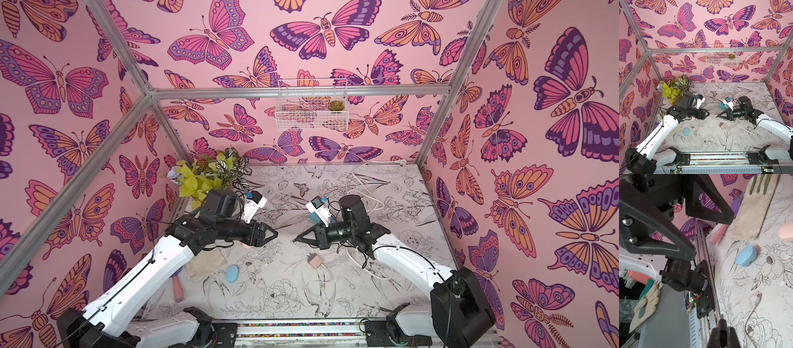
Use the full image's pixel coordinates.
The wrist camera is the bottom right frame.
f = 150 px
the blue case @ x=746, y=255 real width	42 millimetres
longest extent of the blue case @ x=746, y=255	60 millimetres
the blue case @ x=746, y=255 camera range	392 millimetres
